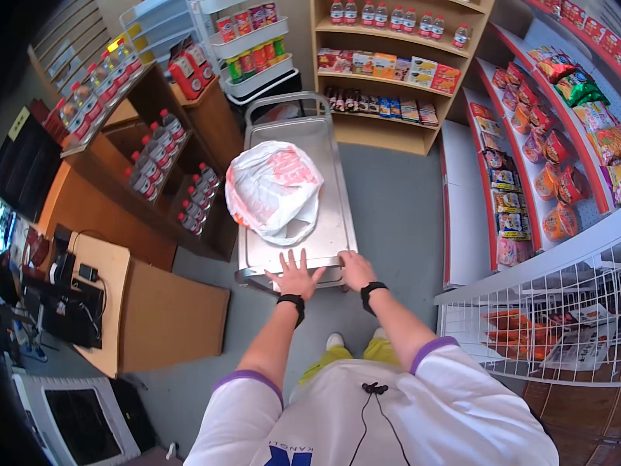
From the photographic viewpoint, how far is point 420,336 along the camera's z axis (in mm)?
337

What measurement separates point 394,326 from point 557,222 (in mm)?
742

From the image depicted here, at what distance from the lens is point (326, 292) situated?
1.64 meters

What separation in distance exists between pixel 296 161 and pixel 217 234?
77.0 centimetres

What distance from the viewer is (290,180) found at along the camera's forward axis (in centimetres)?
90.8

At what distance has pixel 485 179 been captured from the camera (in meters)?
1.07

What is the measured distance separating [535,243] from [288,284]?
87.1 centimetres

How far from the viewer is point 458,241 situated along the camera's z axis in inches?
51.58

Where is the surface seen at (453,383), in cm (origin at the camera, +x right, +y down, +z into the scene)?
(16.8, 18.5, 20.9)

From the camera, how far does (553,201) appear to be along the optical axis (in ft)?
1.86

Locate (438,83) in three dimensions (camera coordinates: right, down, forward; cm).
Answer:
(80.4, -99.6, 117.0)

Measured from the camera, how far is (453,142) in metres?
1.57

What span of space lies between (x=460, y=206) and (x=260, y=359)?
1.56 metres

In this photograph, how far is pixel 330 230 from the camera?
84.4cm

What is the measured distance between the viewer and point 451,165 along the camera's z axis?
1.57m

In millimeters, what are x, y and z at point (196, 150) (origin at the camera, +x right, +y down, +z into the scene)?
(-628, -444, 1133)
